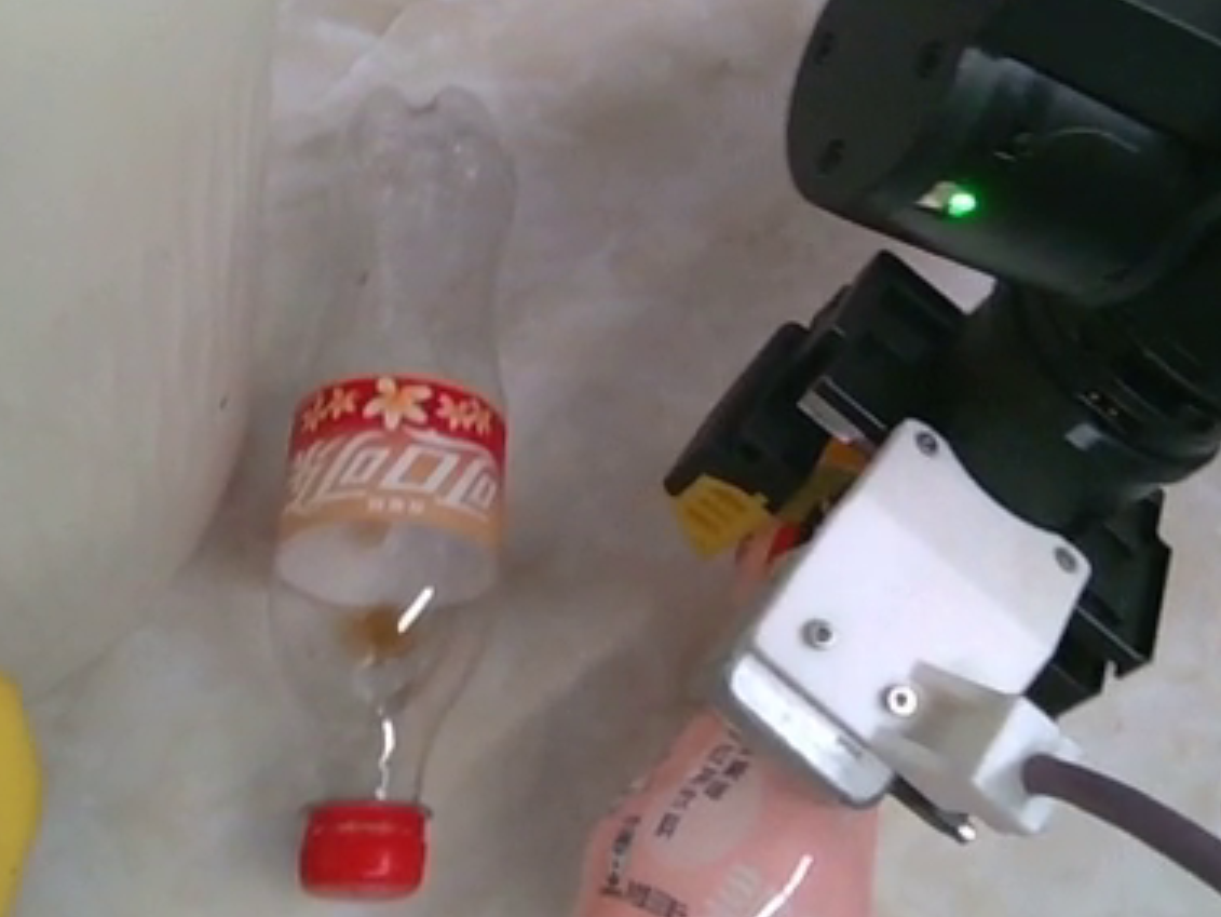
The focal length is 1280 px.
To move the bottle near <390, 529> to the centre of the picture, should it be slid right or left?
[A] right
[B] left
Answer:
A
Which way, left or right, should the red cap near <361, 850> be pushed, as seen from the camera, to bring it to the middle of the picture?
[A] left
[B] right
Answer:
B
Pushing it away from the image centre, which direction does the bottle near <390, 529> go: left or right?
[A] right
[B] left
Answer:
B
